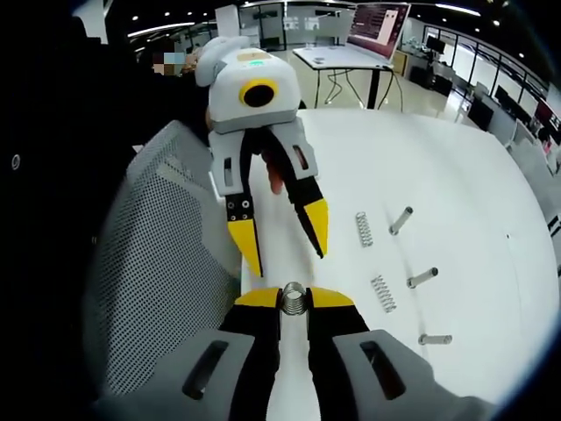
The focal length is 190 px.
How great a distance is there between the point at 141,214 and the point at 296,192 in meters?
0.166

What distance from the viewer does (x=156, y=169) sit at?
0.176 metres

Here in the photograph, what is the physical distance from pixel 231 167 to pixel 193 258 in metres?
0.135

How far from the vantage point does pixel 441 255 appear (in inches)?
8.37

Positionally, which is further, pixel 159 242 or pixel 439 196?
pixel 439 196

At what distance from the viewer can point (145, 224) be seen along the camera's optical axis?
15.7 cm

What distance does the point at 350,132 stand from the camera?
1.321 ft

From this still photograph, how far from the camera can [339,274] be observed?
22.2 cm

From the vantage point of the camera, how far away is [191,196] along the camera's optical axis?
0.749 ft

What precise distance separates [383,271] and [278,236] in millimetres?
157

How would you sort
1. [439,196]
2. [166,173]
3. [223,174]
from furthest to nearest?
[439,196] → [166,173] → [223,174]

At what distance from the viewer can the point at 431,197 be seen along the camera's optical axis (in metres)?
0.277

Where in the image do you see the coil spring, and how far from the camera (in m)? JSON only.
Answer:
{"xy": [295, 299], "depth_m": 0.115}

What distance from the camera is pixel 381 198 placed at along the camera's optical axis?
0.937 feet

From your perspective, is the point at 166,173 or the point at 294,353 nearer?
the point at 294,353

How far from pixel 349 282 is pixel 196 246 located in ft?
0.664

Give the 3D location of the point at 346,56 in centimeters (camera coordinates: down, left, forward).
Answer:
(-47.5, -18.6, 42.2)

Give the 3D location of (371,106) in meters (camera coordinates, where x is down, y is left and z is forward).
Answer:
(-0.450, -0.374, 0.685)
